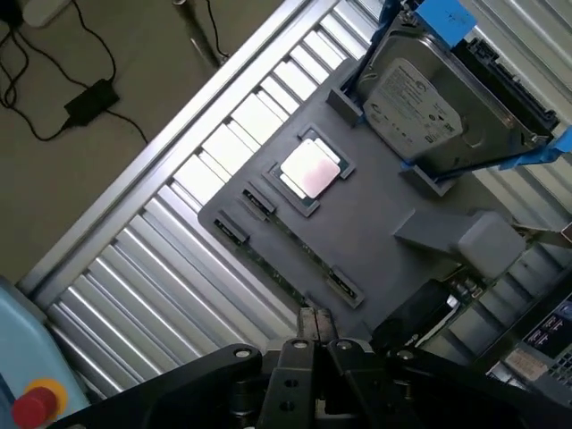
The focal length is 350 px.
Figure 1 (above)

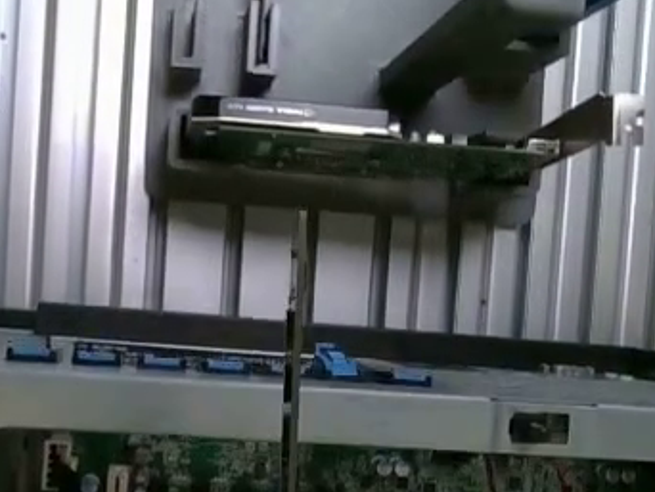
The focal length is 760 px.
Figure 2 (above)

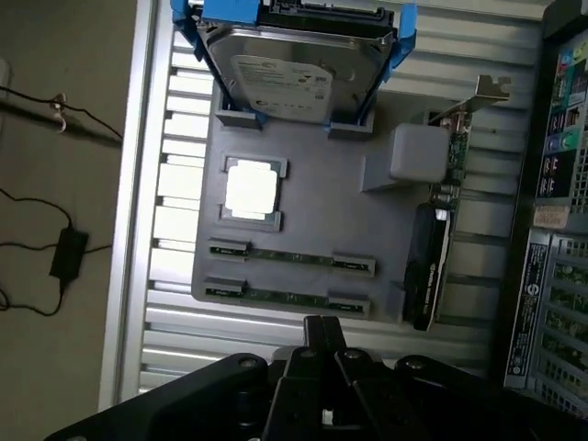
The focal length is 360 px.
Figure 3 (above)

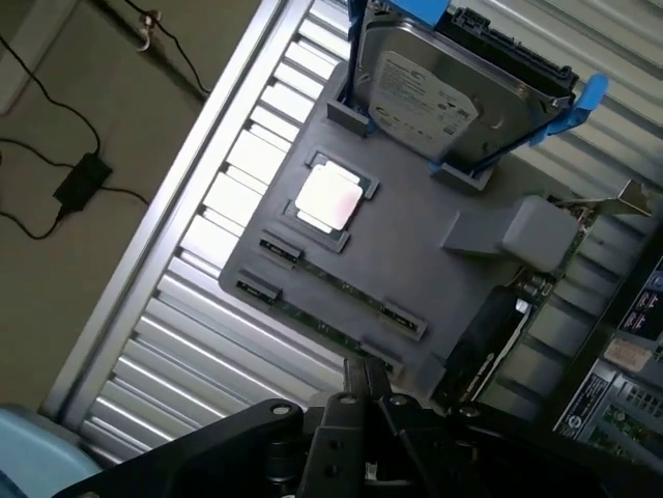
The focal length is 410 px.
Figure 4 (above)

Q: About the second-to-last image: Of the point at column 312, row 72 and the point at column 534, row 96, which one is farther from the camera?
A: the point at column 534, row 96
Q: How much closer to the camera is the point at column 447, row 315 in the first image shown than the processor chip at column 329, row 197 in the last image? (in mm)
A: 60 millimetres
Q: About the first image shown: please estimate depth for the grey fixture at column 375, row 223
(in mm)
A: 323 millimetres
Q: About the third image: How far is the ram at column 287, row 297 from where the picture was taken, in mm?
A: 330 millimetres
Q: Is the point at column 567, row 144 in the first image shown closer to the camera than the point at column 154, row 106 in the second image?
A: yes
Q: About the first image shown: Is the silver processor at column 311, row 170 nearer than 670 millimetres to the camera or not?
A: yes
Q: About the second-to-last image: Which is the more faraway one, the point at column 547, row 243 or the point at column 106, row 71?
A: the point at column 106, row 71
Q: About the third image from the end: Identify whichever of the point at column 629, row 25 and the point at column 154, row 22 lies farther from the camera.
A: the point at column 629, row 25
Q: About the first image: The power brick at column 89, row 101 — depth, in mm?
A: 1154 millimetres
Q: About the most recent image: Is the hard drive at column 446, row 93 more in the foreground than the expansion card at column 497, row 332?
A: yes
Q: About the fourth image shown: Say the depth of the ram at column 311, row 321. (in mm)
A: 330 millimetres
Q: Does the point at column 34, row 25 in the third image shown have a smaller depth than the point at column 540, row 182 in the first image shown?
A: no
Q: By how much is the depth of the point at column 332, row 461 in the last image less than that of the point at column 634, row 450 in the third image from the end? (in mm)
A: 167 millimetres
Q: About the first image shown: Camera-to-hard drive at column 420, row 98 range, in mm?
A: 218 millimetres
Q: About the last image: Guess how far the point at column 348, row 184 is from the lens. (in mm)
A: 310 millimetres
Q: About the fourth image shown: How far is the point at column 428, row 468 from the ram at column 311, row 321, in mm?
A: 257 millimetres
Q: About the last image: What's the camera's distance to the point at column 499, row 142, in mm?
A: 231 millimetres
